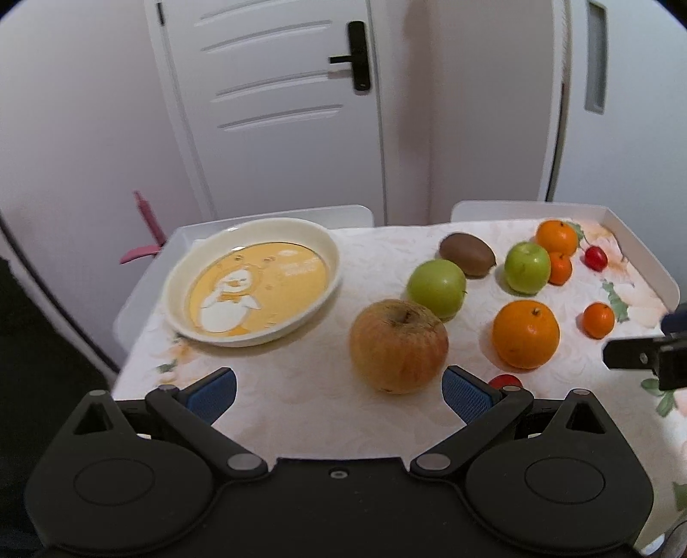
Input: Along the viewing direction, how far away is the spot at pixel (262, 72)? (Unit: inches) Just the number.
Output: 37
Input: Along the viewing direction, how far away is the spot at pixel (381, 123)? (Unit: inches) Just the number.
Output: 43
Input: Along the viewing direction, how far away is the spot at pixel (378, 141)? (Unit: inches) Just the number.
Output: 45
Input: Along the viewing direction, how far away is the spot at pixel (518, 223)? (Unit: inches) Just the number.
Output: 15
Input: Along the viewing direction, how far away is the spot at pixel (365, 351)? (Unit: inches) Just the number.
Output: 8
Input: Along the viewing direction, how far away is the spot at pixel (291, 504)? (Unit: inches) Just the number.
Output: 2
